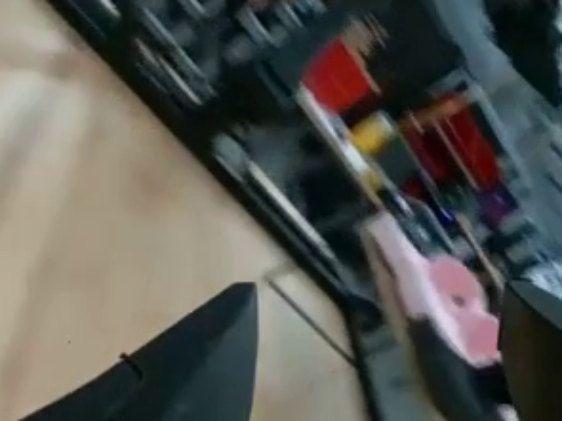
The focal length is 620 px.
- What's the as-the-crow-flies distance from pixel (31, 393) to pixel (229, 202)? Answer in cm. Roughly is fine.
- 46 cm
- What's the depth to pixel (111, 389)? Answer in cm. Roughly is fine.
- 7 cm
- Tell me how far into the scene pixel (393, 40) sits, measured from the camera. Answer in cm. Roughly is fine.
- 456 cm
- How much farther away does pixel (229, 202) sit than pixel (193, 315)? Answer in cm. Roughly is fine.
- 71 cm
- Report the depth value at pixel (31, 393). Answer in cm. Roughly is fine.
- 36 cm
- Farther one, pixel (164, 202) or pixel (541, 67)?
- Pixel (164, 202)
